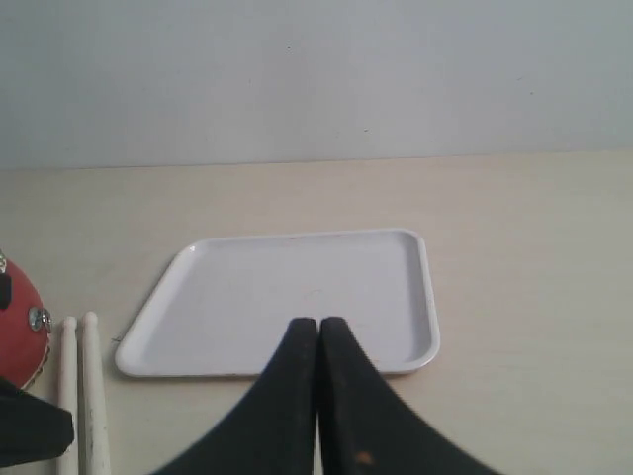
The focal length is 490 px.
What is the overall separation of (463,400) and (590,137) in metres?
0.448

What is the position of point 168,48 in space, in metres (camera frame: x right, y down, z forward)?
(-0.203, -0.235, 0.683)

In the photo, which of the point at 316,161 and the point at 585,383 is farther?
the point at 316,161

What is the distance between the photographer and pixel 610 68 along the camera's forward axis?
22.82 inches

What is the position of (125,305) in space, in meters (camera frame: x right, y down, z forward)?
(-0.184, 0.085, 0.478)

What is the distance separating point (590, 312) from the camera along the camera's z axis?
0.387m

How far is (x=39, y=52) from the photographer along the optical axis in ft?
2.393

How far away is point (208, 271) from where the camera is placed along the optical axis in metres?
0.503

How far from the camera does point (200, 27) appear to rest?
0.657 m

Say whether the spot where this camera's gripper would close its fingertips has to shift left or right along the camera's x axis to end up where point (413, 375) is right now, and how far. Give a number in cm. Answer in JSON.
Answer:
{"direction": "right", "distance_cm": 7.1}

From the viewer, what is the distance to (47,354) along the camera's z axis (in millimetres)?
428

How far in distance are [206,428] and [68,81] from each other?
2.012 feet

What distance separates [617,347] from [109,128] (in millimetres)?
726

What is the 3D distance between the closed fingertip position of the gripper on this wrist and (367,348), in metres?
0.272

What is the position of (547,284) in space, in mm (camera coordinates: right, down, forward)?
(200, 57, 423)

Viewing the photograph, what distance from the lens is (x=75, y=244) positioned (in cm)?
59.9

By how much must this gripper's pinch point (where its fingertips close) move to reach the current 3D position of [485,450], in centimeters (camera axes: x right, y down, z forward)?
(10.2, 10.8, 18.0)

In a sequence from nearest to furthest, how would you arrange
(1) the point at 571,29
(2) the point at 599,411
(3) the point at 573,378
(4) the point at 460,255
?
(2) the point at 599,411 → (3) the point at 573,378 → (4) the point at 460,255 → (1) the point at 571,29

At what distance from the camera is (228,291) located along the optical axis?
468mm

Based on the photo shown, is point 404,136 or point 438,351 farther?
point 404,136

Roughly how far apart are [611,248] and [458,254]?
13.6cm

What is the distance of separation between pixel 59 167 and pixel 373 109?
0.548 meters

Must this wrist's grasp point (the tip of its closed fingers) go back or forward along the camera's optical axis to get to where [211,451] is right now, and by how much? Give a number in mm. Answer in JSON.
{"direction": "back", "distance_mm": 56}

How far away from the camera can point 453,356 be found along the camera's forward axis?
36.6 cm

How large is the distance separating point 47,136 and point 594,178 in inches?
31.69

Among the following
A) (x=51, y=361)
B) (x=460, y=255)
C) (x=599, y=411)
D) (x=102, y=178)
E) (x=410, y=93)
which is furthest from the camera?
(x=102, y=178)

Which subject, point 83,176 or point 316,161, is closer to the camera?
point 316,161
